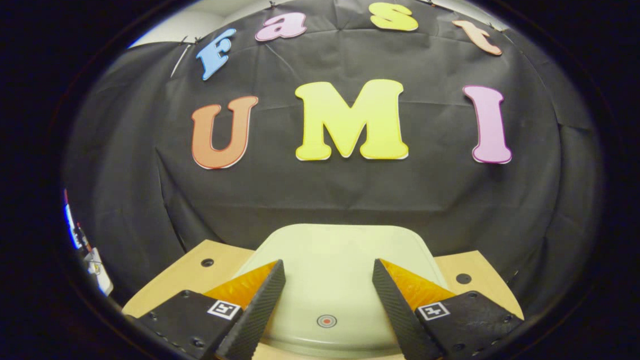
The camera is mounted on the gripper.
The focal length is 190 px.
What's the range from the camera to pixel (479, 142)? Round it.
37 centimeters.
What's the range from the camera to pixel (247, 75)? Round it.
56 centimeters.
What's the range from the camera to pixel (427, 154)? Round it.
47 centimeters.
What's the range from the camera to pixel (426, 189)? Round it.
48 centimeters.
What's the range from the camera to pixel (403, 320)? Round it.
6 centimeters.
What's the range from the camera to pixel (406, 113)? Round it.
47 centimeters.
